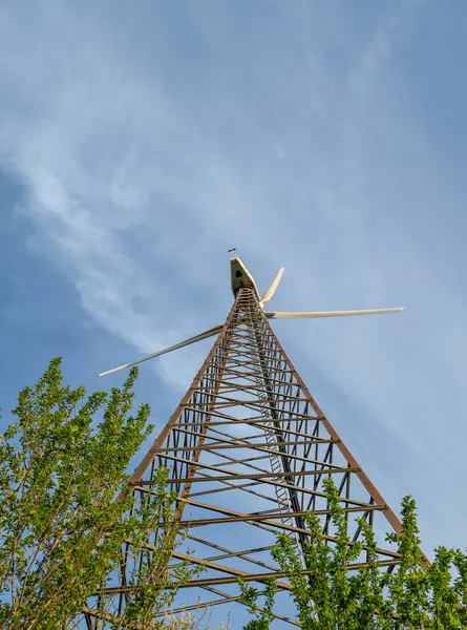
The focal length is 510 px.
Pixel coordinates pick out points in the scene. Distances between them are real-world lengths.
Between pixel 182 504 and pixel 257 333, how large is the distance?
27.8ft

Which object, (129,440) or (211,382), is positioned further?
(211,382)

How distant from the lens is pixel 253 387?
11.6m

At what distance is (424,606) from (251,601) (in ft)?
4.83

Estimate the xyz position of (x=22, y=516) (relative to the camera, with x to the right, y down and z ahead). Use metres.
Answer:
(-2.20, 2.10, 5.32)

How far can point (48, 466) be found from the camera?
19.8ft

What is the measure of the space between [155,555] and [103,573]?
524 millimetres

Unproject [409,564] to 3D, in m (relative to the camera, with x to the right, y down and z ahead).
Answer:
(1.63, 2.30, 4.70)

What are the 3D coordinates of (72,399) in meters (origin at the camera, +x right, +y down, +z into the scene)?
(-2.33, 1.22, 7.38)

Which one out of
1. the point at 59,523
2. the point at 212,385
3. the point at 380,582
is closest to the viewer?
the point at 380,582

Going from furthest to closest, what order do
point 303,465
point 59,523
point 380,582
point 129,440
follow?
point 303,465 > point 129,440 > point 59,523 > point 380,582

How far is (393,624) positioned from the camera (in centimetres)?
428

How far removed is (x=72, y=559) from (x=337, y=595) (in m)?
2.57

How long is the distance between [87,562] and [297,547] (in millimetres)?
5024

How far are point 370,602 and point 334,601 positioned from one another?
34cm

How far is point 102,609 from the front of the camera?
16.2ft

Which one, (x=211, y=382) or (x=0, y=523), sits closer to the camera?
(x=0, y=523)

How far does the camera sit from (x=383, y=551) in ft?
19.7

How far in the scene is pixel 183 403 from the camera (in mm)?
9664

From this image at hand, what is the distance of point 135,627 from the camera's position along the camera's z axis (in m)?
4.46

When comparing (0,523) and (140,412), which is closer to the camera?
(0,523)

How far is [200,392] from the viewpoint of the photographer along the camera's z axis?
34.5 feet

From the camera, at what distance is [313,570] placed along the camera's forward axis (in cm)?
473
